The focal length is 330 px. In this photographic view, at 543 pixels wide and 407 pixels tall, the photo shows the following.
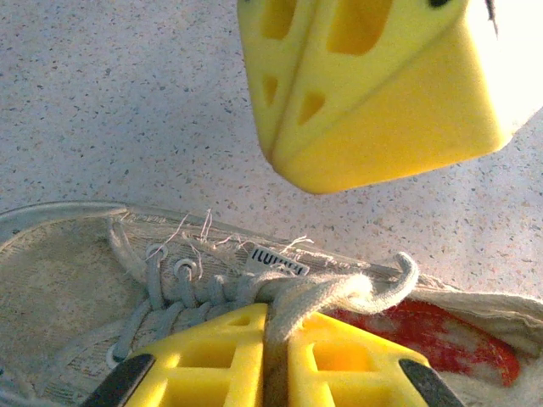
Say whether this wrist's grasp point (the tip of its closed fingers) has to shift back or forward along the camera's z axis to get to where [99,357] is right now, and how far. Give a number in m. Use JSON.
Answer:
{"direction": "forward", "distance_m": 0.023}

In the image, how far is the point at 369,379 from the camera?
0.058m

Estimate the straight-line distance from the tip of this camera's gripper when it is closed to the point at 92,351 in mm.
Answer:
72

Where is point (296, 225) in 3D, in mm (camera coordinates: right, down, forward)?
(15, 13, 198)

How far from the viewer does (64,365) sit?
11.4 cm

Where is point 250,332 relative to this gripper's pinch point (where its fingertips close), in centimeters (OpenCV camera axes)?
(-0.6, -0.5, -2.0)

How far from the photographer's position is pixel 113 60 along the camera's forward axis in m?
0.250

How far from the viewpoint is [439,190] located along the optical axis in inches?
8.59

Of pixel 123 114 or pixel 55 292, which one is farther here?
pixel 123 114

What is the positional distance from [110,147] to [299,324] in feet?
0.616

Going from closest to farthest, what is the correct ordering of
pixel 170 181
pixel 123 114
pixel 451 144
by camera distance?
1. pixel 451 144
2. pixel 170 181
3. pixel 123 114

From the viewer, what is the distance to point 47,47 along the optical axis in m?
0.252

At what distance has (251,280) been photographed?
0.106 meters

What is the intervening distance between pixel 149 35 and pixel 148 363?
0.901 feet

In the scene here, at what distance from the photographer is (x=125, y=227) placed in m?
0.141

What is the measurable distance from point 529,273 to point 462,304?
0.121m

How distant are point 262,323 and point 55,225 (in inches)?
4.25

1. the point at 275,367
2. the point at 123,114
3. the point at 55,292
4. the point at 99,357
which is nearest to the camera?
the point at 275,367

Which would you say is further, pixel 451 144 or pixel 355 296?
pixel 355 296

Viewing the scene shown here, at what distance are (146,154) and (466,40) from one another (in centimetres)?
20.4

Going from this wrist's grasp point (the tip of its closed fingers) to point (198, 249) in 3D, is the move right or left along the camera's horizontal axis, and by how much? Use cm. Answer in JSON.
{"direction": "left", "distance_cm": 3.1}

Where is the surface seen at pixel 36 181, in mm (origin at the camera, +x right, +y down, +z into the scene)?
(-143, -13, 199)

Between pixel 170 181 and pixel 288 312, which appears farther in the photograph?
pixel 170 181

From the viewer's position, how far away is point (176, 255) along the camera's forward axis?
13.4 cm

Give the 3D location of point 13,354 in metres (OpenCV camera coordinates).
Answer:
(-0.092, 0.054, 0.117)

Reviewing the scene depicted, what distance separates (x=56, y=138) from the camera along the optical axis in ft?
0.701
